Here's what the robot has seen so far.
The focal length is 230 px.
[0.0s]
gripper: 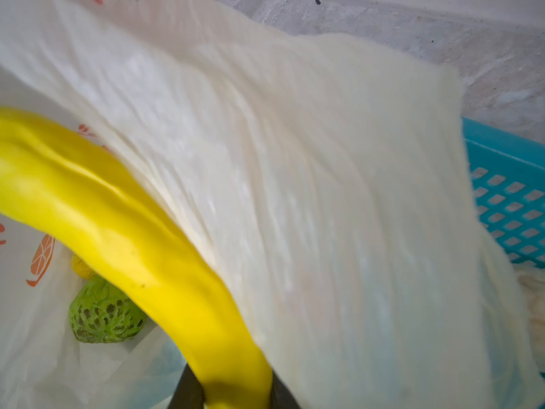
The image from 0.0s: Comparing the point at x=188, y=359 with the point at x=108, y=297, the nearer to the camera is the point at x=188, y=359.
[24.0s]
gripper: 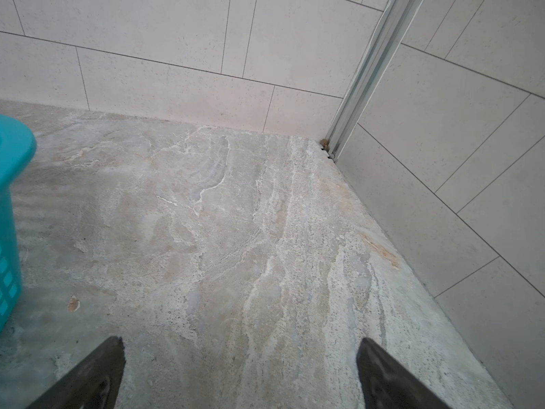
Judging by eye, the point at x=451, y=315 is 304 mm from the camera.
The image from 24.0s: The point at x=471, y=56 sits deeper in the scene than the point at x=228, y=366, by 151 mm.
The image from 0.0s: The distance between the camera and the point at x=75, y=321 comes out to 190 mm.
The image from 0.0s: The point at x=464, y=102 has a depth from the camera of 303 mm.
